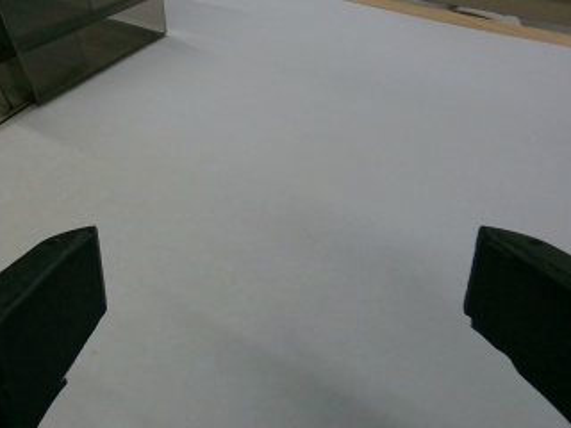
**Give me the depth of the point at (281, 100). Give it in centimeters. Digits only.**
25.8

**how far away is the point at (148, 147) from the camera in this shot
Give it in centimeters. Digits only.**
21.6

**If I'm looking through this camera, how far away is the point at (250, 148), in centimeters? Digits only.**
22.0

